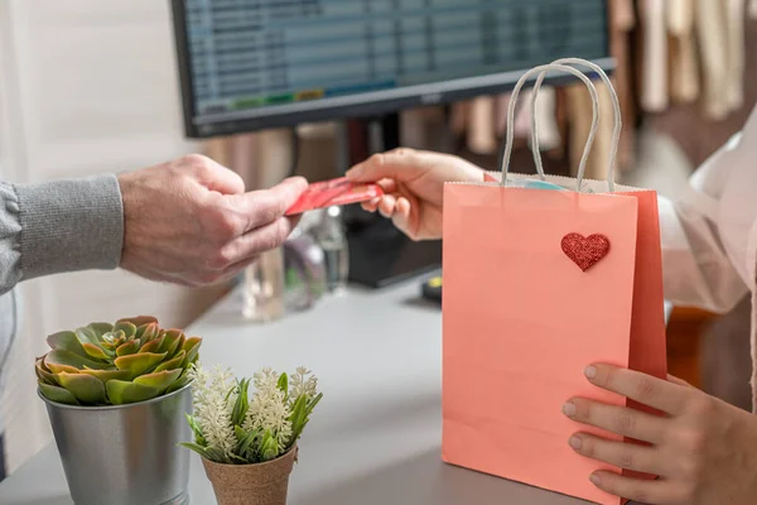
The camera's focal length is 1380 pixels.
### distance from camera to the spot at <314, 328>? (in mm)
1294 millimetres.

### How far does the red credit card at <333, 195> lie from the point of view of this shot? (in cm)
113.2 centimetres.

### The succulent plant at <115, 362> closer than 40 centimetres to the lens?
Nope.

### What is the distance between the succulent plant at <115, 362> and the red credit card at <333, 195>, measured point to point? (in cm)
29.0 centimetres.

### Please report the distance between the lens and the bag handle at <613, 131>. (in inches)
35.4 inches.

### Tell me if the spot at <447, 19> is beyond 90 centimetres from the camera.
Yep.

